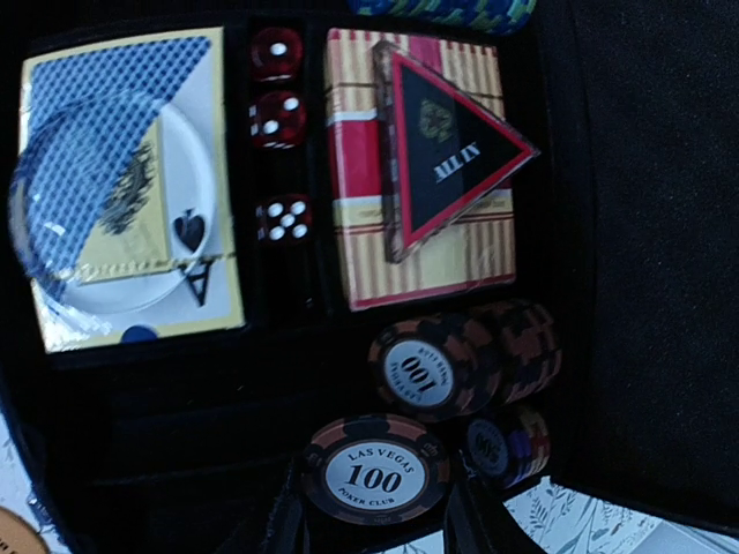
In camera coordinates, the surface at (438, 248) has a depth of 12.9cm.
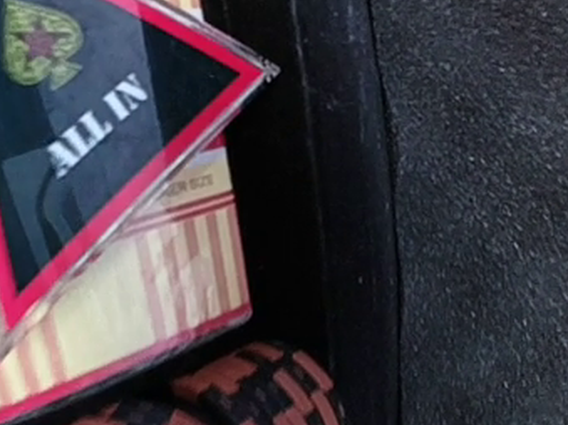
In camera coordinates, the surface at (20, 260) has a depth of 8.0cm.
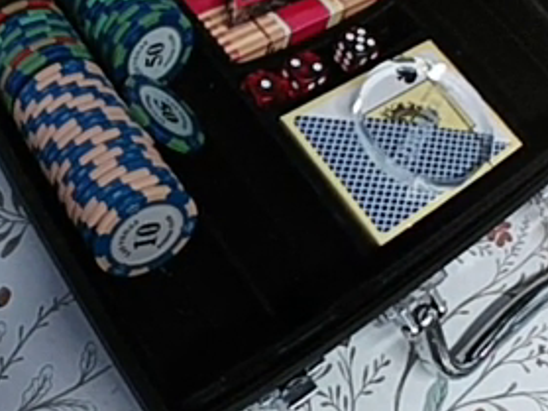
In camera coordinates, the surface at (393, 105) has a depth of 27.2cm.
